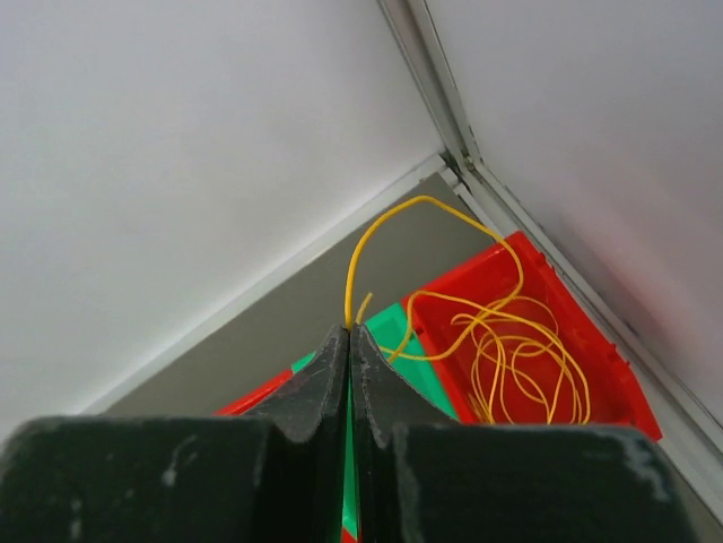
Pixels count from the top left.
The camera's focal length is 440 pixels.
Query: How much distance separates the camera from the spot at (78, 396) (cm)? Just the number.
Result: 63.9
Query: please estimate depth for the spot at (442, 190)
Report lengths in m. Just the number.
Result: 0.517
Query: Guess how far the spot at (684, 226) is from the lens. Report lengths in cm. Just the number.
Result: 23.5
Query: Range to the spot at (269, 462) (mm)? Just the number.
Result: 32
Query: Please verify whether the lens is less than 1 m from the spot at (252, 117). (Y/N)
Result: Y
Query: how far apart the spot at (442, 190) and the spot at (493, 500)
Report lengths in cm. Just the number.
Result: 50.7
